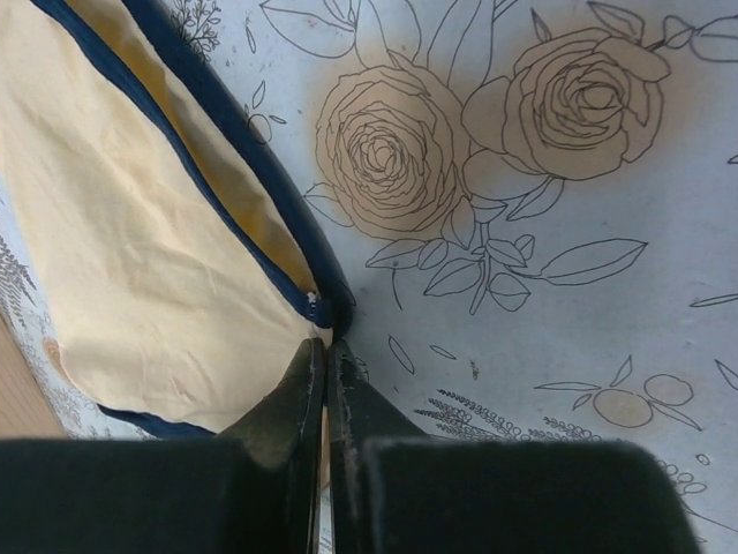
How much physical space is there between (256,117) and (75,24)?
0.064 metres

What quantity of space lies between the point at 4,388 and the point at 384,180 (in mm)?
352

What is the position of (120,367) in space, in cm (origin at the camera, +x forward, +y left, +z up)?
(20.5, 10.7, -3.9)

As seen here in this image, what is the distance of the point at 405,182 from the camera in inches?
4.56

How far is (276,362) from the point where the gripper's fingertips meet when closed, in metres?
0.028

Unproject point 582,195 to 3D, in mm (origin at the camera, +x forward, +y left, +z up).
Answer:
(98, -40, 15)

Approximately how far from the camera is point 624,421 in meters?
0.117

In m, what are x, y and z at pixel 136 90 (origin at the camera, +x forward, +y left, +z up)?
(0.139, 0.067, 0.054)

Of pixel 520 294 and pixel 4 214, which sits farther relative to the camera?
pixel 4 214

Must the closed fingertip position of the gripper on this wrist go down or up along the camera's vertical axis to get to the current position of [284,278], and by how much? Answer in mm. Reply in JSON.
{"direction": "up", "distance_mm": 20}

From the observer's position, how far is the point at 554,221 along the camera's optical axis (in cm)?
10.3

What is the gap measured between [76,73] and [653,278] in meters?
0.170

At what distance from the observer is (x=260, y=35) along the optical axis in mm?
117

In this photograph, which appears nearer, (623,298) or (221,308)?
(623,298)

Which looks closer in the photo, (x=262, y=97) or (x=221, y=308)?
(x=262, y=97)

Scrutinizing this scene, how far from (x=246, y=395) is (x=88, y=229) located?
8.6cm

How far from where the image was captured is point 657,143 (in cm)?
8.8

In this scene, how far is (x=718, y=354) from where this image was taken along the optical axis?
3.90 inches

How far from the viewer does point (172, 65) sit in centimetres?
13.3

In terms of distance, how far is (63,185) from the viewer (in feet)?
0.576

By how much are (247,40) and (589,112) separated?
0.079 metres

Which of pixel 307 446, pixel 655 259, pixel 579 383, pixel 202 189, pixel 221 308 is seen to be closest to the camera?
pixel 307 446

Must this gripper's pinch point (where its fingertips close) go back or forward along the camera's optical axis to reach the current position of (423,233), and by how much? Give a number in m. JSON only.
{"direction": "back", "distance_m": 0.028}

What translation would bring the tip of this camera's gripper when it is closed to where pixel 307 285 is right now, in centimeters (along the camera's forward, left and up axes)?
(-0.1, 0.6, 1.7)

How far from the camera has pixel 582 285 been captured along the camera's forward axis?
0.349ft

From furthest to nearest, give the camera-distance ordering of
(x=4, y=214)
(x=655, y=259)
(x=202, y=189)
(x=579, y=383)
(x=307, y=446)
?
(x=4, y=214) → (x=202, y=189) → (x=579, y=383) → (x=655, y=259) → (x=307, y=446)

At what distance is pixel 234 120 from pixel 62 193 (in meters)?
0.091
